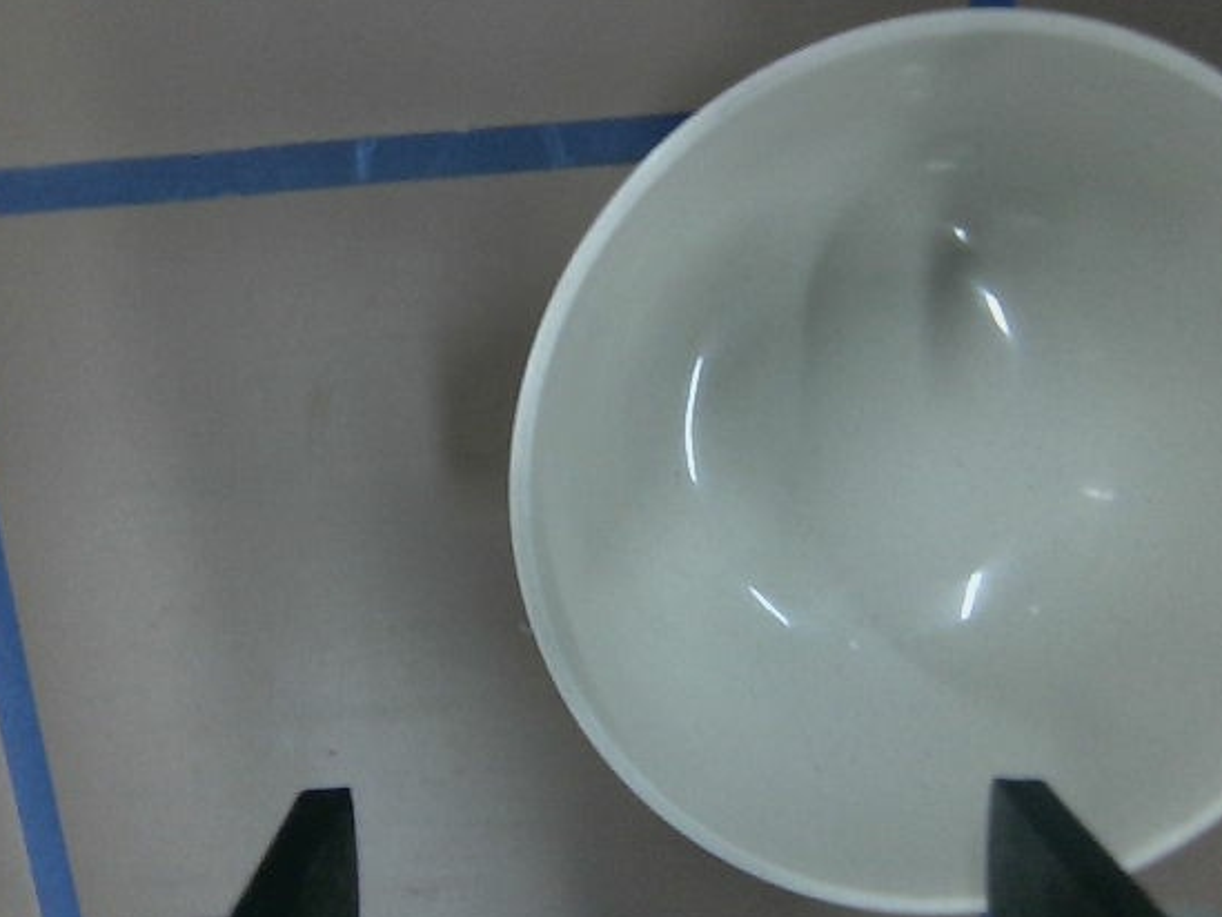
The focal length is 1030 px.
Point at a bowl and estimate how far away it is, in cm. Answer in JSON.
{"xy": [902, 464], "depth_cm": 23.4}
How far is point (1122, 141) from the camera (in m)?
0.18
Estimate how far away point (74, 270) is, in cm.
22.3
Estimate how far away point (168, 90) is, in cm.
21.6
